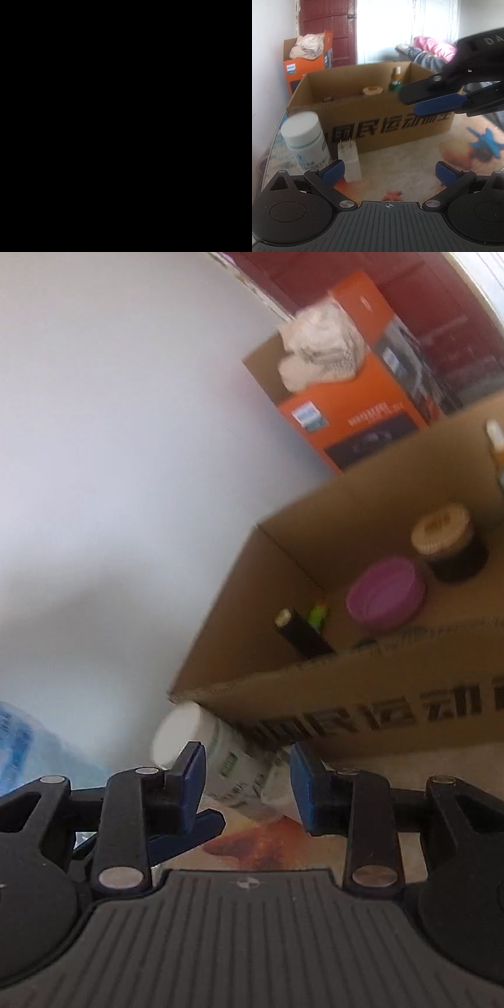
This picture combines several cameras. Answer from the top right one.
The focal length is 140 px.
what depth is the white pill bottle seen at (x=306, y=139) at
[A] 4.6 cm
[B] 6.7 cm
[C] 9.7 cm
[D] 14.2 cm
D
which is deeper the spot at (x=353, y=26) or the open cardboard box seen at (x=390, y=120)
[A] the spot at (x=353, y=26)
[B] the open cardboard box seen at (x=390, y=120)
A
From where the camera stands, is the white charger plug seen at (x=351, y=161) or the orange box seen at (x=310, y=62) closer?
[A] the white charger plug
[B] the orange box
A
